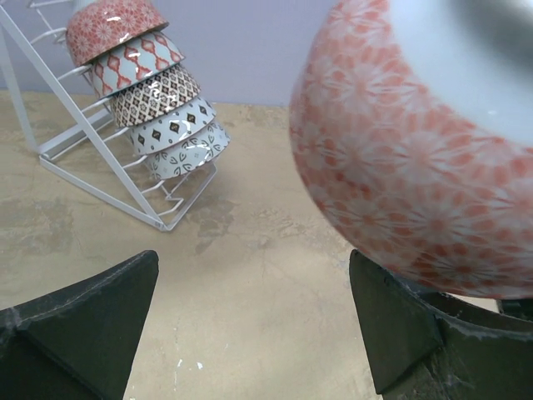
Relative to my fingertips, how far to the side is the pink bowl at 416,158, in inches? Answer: 1.5 in right, more or less.
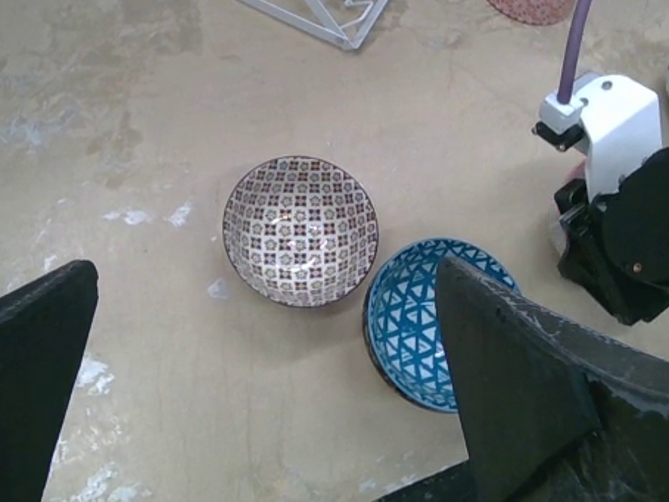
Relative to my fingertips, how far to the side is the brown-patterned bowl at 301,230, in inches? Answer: 0.5 in right, more or less.
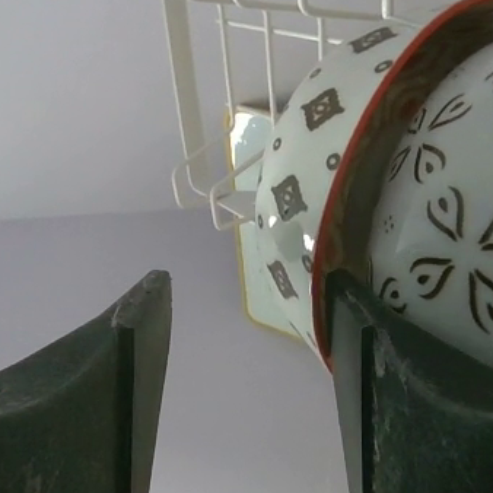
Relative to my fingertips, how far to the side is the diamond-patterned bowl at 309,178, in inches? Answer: 0.6 in right, more or less.
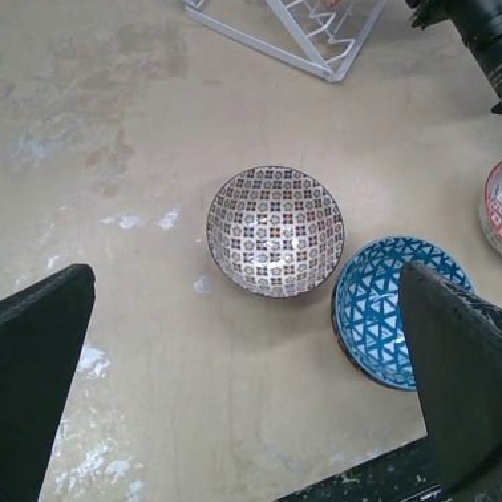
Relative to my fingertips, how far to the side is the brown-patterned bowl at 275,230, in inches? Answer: 0.4 in right, more or less.
